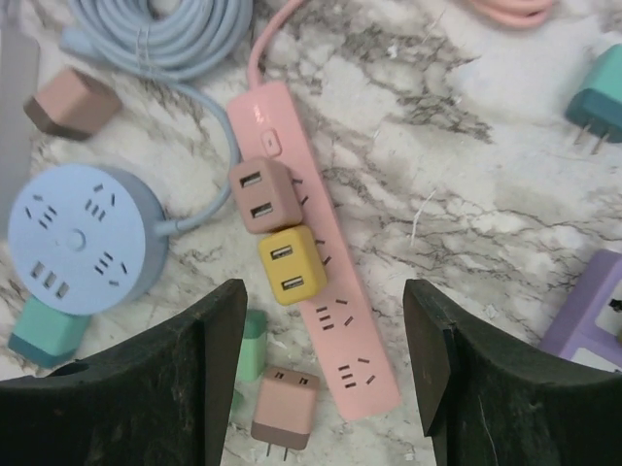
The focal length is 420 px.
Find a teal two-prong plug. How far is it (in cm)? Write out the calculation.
Position in the image: (49, 330)
Opposite edges: (35, 363), (57, 311)
Span in the image = √((57 - 35)² + (363 - 311)²) = 56 px
Real span ≈ 4.3 cm
Distance from the camera = focal length × real span / span in the image = 420 × 4.3 / 56 = 32.2 cm
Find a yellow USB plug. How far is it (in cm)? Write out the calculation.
Position in the image: (294, 269)
Opposite edges: (281, 231), (304, 299)
Span in the image = √((304 - 281)² + (299 - 231)²) = 72 px
Real span ≈ 4.0 cm
Distance from the camera = focal length × real span / span in the image = 420 × 4.0 / 72 = 23.3 cm
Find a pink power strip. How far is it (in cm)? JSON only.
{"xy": [337, 315], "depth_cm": 27.8}
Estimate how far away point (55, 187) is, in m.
0.295
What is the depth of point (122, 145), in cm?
31.7
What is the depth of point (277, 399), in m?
0.289
